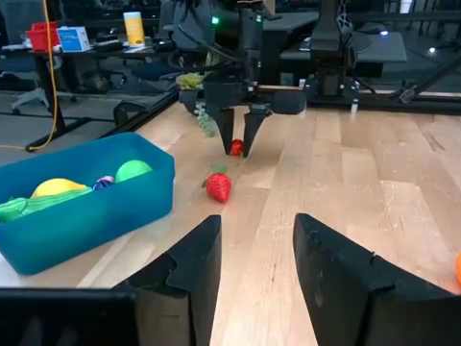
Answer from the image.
Prompt: hey, could you tell me where the blue tupperware is compared to the gripper's fingertips? i'd like x, y, z in cm, with the camera's axes being x right, y up, z backward.
Response: (-16.4, -3.3, -17.7)

